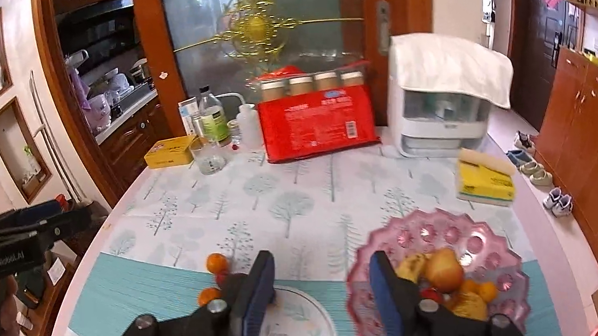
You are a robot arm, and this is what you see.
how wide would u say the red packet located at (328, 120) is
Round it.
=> 15 cm.
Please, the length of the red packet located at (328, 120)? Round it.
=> 28 cm.
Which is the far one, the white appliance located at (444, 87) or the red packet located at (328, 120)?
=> The red packet.
